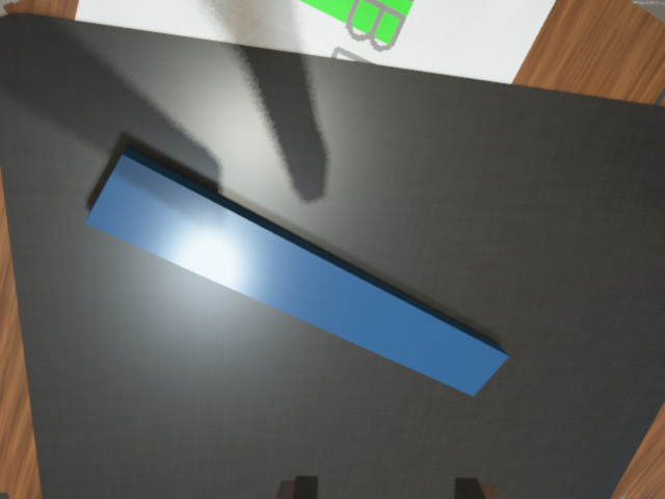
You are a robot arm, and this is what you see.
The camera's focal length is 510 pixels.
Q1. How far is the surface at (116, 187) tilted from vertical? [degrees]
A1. roughly 90 degrees

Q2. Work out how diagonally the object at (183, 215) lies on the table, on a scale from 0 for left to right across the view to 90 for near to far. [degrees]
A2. roughly 35 degrees

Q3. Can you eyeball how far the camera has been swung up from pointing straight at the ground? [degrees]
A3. roughly 30 degrees

